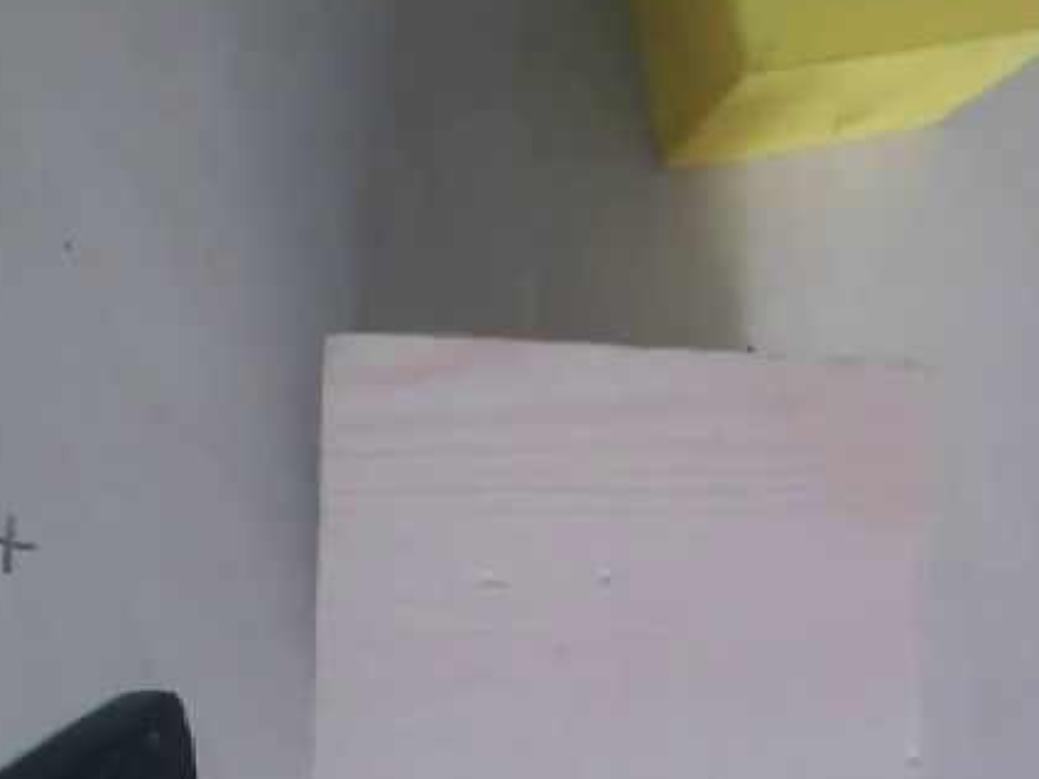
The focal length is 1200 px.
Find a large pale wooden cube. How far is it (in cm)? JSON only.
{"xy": [623, 643], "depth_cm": 16.2}
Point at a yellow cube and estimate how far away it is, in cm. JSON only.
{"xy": [802, 18], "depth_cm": 18.6}
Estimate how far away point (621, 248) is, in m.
0.242
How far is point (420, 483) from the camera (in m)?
0.156
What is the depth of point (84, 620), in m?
0.221
